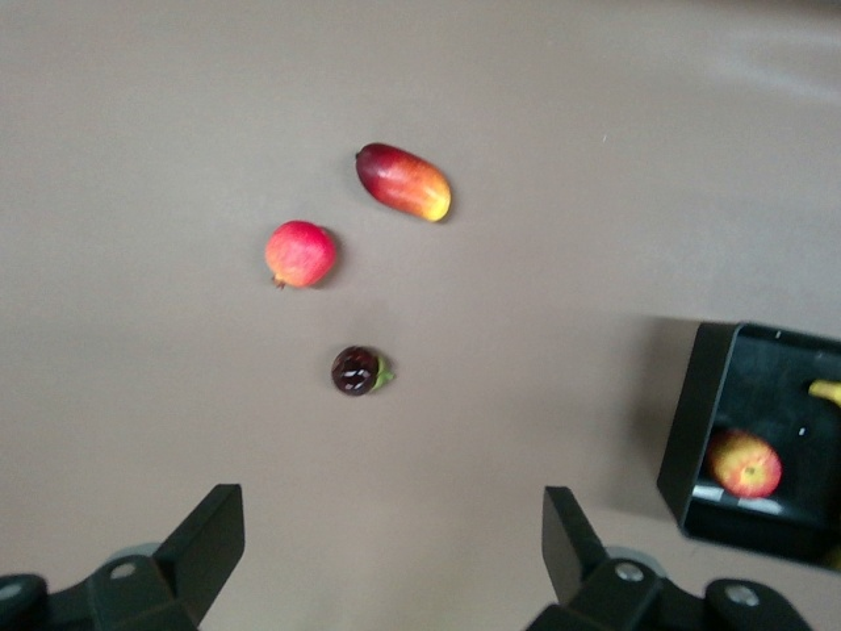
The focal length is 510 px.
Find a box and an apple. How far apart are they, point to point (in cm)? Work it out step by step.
Box: pixel (752, 371), depth ~ 61.3 cm
Apple: pixel (743, 463), depth ~ 56.4 cm
Gap across the image ~ 10.7 cm
Depth gap = 61.3 - 56.4 = 4.9 cm
Distance = sqrt(gap across the image**2 + depth gap**2) = sqrt(10.7**2 + 4.9**2) = 11.8 cm
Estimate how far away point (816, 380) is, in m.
0.61
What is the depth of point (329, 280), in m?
0.65
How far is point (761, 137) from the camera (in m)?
0.58
